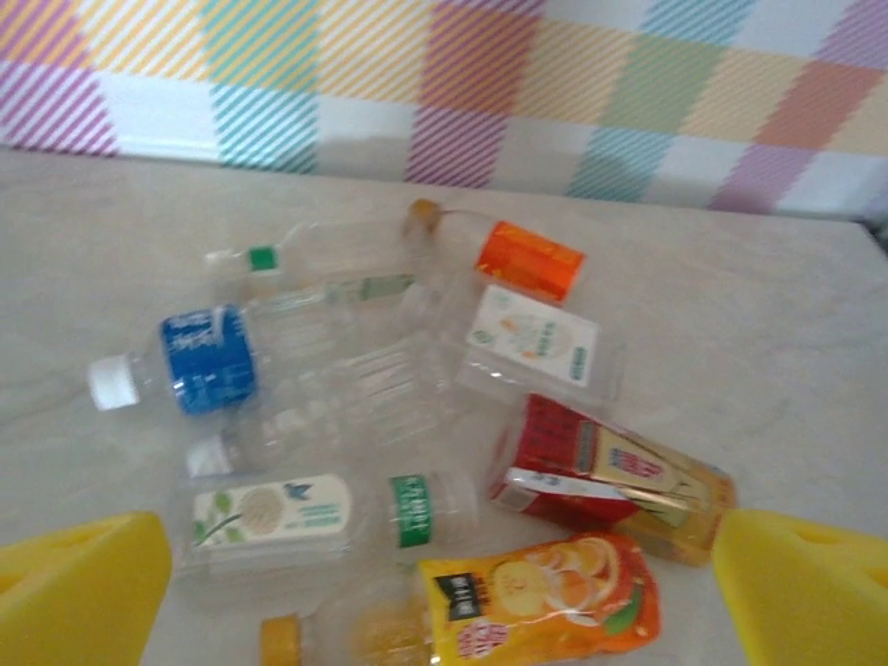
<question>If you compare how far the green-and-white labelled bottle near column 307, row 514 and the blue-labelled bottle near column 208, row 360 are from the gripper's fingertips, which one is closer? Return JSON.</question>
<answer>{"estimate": "green-and-white labelled bottle"}</answer>
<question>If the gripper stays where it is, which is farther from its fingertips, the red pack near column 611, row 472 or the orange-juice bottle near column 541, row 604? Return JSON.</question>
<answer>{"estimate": "red pack"}</answer>
